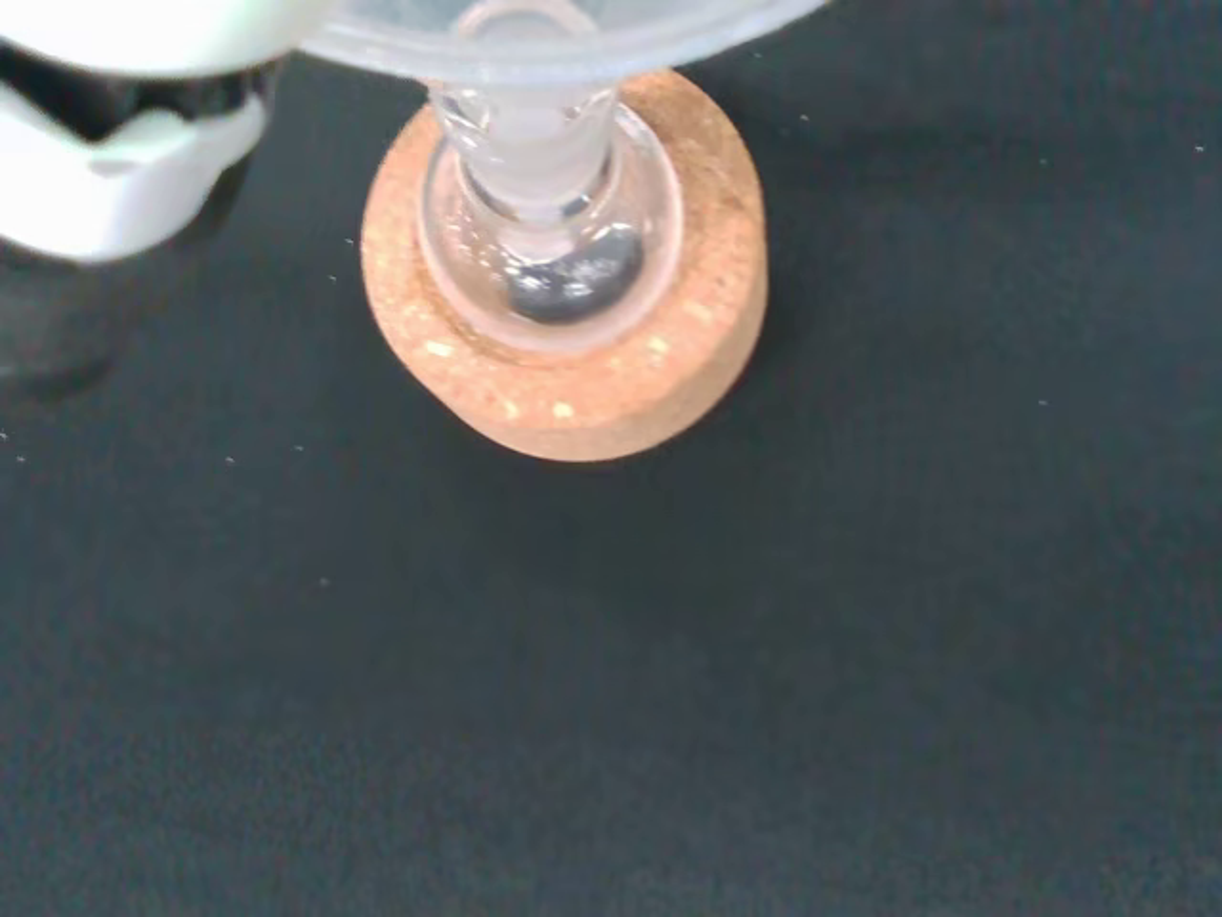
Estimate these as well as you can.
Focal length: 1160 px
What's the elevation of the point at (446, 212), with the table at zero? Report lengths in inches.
1.5
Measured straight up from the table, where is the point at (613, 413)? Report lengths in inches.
1.0
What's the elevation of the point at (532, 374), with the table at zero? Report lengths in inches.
1.1
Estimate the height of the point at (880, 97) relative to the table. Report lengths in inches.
0.0
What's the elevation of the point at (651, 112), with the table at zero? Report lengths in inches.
1.1
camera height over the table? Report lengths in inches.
9.1
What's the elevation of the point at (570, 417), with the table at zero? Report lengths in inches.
1.0
